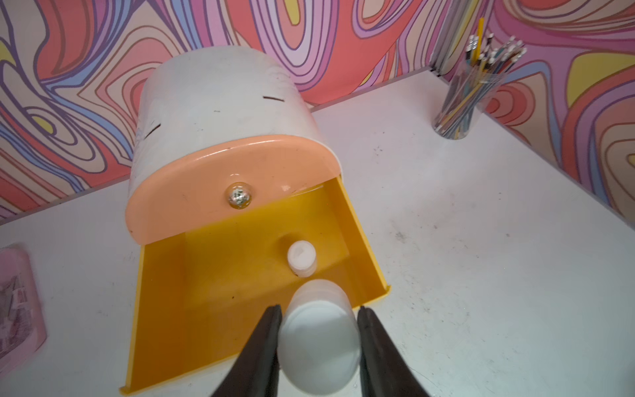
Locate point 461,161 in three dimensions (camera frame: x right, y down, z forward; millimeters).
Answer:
(313, -67, 488)

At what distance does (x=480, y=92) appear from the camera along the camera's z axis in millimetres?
431

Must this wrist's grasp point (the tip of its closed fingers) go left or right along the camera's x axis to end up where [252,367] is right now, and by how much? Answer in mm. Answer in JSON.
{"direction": "left", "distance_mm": 19}

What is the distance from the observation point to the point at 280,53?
1.573 feet

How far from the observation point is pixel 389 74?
2.184 ft

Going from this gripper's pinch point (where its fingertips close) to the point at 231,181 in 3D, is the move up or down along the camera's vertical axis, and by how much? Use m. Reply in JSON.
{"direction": "up", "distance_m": 0.061}

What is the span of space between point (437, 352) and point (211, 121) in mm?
393

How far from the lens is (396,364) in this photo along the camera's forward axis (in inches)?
2.55

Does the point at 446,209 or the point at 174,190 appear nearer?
the point at 174,190

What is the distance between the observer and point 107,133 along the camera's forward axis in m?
0.43

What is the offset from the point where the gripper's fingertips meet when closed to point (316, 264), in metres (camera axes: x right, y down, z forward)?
(-0.003, 0.030, 0.176)

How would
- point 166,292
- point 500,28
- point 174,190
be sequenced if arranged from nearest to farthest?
point 174,190 → point 166,292 → point 500,28

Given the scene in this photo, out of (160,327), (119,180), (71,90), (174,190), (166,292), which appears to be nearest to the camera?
(174,190)

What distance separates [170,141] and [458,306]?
0.42 m

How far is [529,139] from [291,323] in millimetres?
749

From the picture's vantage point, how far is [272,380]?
0.08m

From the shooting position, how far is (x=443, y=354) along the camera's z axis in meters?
0.31

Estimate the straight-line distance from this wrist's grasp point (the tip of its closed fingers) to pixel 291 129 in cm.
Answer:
15.2

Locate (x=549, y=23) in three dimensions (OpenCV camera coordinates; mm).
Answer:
(486, -338, 468)

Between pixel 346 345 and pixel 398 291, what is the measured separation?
305 millimetres

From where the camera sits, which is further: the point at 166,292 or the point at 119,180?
the point at 119,180

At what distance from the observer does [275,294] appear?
0.873ft

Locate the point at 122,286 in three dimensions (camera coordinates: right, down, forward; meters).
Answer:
(-0.324, 0.143, 0.366)

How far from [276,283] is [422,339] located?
22.8cm

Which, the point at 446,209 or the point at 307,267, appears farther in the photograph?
the point at 446,209

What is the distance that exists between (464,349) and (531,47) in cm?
62.0

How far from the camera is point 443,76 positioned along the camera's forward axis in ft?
2.26
